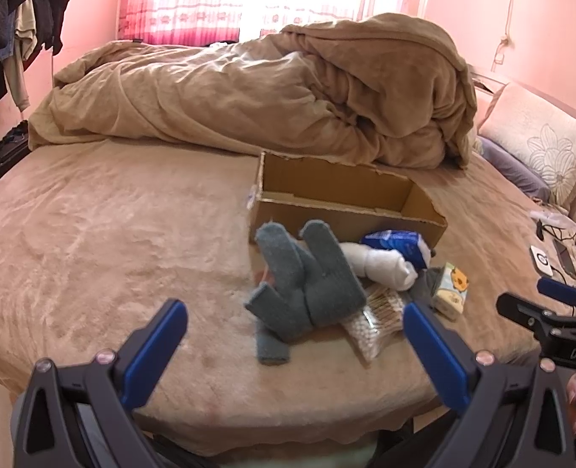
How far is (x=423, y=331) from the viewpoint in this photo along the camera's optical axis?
9.0 centimetres

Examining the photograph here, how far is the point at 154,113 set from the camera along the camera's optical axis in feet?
1.485

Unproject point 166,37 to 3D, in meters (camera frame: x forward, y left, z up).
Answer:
(1.876, 1.268, 2.014)

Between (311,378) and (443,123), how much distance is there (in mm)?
662

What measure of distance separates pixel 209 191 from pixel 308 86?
0.303 metres

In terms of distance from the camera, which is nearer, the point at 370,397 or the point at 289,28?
the point at 370,397

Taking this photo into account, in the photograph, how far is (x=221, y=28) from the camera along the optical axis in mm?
1937

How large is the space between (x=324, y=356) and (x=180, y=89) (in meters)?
0.530

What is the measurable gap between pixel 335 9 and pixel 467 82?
248.9cm

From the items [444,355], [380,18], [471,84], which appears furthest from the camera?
[471,84]

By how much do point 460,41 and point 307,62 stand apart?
2.206 metres

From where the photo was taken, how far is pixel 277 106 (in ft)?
1.467

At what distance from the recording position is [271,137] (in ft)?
1.586

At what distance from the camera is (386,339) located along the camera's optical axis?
0.762ft

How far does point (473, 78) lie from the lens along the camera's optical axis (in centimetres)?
134.4

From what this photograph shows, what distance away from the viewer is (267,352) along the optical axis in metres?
0.212

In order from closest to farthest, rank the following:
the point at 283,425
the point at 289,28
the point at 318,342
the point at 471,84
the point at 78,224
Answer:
the point at 283,425, the point at 318,342, the point at 78,224, the point at 471,84, the point at 289,28

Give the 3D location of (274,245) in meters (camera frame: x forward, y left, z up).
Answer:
(0.230, 0.012, -0.010)

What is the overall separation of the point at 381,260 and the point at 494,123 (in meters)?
1.454

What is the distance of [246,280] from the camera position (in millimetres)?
267

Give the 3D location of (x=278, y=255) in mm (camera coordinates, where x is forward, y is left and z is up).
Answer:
(227, 8, -19)

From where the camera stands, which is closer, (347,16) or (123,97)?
(123,97)

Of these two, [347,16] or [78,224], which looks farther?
[347,16]
